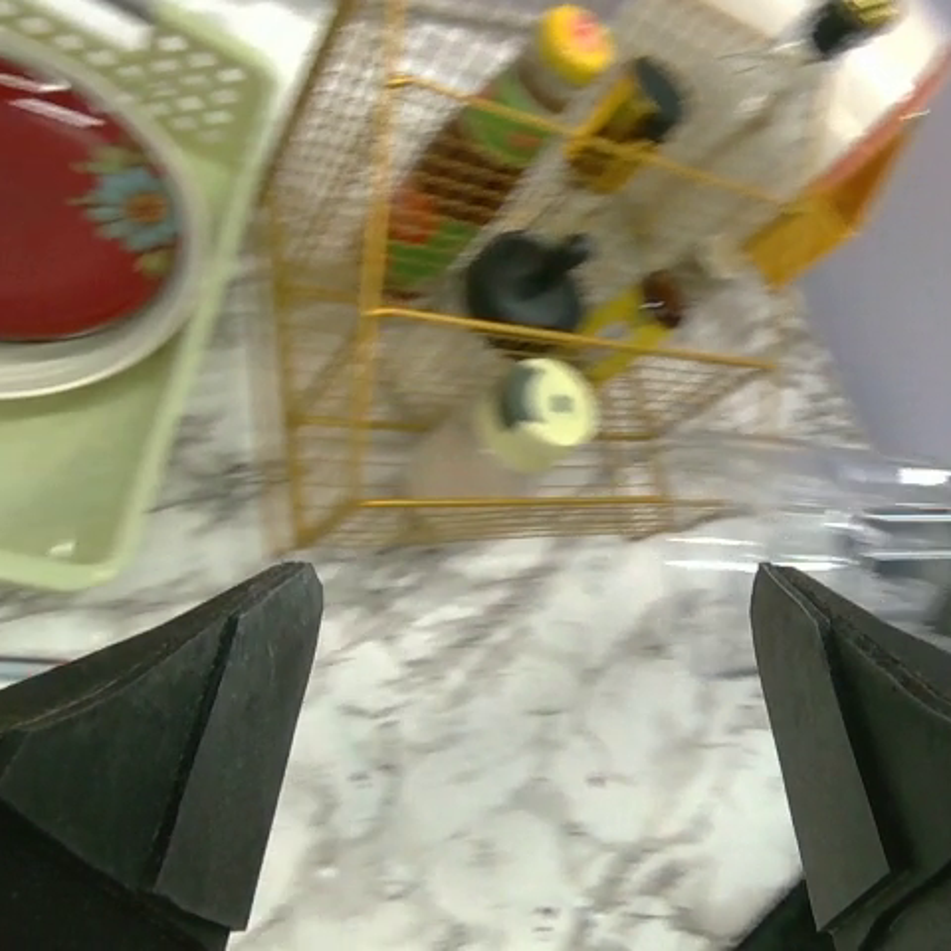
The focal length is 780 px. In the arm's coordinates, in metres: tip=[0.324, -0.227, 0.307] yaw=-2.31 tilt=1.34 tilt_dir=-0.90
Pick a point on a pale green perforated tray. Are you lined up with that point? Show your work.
Pale green perforated tray: pixel (44, 484)
Where the gripper would land if lowered vertically: (214, 731)
Offset right in the image ≈ -0.095 m
Offset up in the image ≈ 0.104 m
Image right, in the arm's axes = (cos(yaw), sin(yaw)) = (cos(-2.31), sin(-2.31)) = (-0.674, -0.739)
Image up, in the arm's axes = (-sin(yaw), cos(yaw)) = (0.739, -0.674)
Move = offset right * image right + offset up * image up = -0.095 * (-0.674, -0.739) + 0.104 * (0.739, -0.674) = (0.141, 0.000) m
Goal = tip + move = (0.324, -0.227) + (0.141, 0.000) = (0.465, -0.227) m
Length of the move = sqrt(0.141^2 + 0.000^2) = 0.141 m
Lined up (within 0.02 m)? 0.141 >= 0.02, so no
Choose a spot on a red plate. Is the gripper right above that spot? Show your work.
Red plate: pixel (54, 222)
Where the gripper would land if lowered vertically: (214, 731)
Offset right in the image ≈ -0.121 m
Offset up in the image ≈ 0.231 m
Image right, in the arm's axes = (cos(yaw), sin(yaw)) = (cos(-2.31), sin(-2.31)) = (-0.674, -0.739)
Image up, in the arm's axes = (-sin(yaw), cos(yaw)) = (0.739, -0.674)
Move = offset right * image right + offset up * image up = -0.121 * (-0.674, -0.739) + 0.231 * (0.739, -0.674) = (0.252, -0.066) m
Goal = tip + move = (0.324, -0.227) + (0.252, -0.066) = (0.576, -0.293) m
Length of the move = sqrt(0.252^2 + (-0.066)^2) = 0.260 m
Lined up (within 0.02 m)? 0.260 >= 0.02, so no
